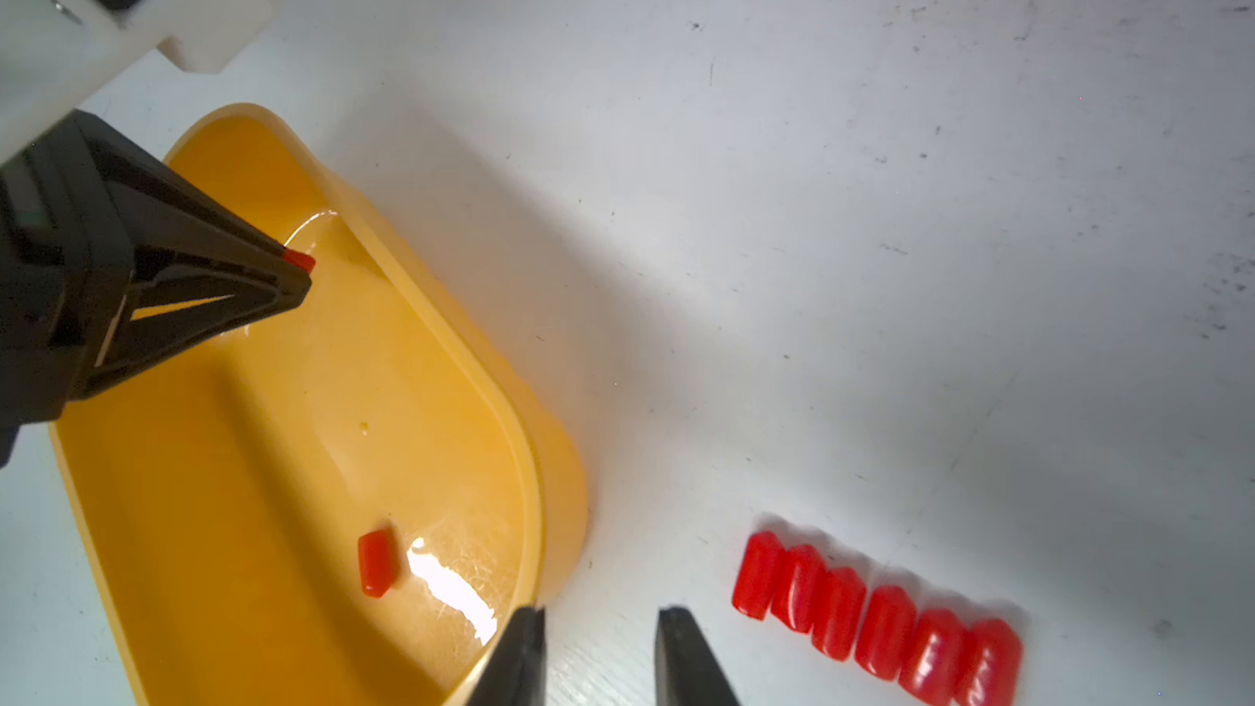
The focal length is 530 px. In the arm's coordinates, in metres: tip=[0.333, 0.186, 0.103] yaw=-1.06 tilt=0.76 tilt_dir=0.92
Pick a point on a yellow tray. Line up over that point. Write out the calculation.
Yellow tray: at (347, 419)
Spot straight below the gripper: (690, 555)
Gap right in the image: about -0.159 m
Gap up in the image: about 0.048 m
Image right, in the arm's axes = (cos(yaw), sin(yaw)) = (cos(-1.06), sin(-1.06)) = (0.489, -0.872)
Image up, in the arm's axes = (-sin(yaw), cos(yaw)) = (0.872, 0.489)
Move = gap right * image right + gap up * image up = -0.159 * (0.489, -0.872) + 0.048 * (0.872, 0.489) = (-0.036, 0.162) m
New position = tip + move = (0.333, 0.186) + (-0.036, 0.162) = (0.297, 0.348) m
Length of the move = sqrt((-0.036)^2 + 0.162^2) = 0.166 m
Lined up before the move (within 0.02 m)? 0.166 >= 0.02, so no
